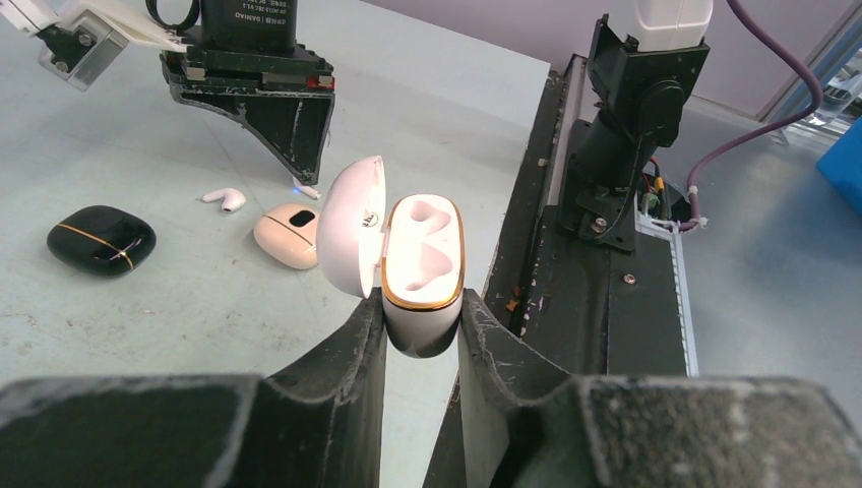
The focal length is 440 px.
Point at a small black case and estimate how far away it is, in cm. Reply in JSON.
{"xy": [103, 239], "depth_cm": 26.1}
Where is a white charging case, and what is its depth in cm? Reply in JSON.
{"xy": [414, 248], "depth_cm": 12.4}
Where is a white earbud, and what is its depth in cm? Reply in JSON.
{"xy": [235, 198], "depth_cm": 32.1}
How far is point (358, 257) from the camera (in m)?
0.107
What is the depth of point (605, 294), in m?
0.340
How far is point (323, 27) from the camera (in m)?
0.567
